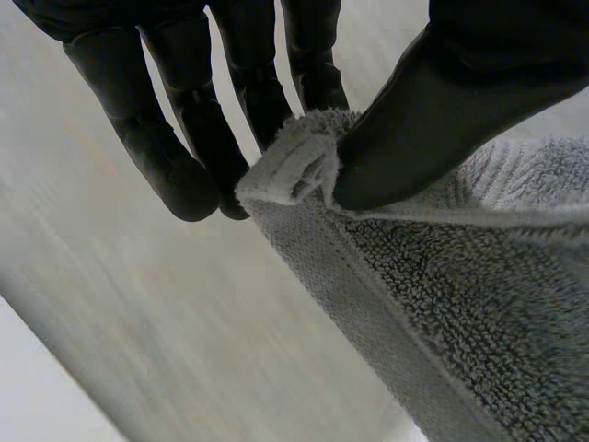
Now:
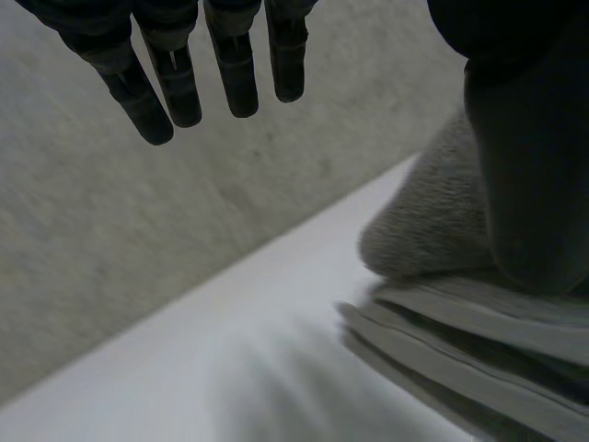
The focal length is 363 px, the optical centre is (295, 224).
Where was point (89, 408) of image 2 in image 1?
out of view
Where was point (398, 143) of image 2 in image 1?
out of view
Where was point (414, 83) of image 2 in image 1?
out of view
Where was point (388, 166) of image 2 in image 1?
out of view
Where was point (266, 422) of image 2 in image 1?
out of view
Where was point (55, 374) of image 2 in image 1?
out of view
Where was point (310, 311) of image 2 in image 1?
out of view
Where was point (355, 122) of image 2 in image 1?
out of view
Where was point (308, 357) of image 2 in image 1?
out of view
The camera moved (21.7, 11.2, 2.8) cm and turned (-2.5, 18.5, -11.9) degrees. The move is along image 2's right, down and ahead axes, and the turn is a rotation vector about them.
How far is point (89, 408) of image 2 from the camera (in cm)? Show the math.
Match in image 1: out of view, so can't triangulate
Estimated depth ≈ 36.3 cm
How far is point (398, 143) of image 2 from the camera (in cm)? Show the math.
Match in image 1: out of view, so can't triangulate
Estimated depth ≈ 74.7 cm
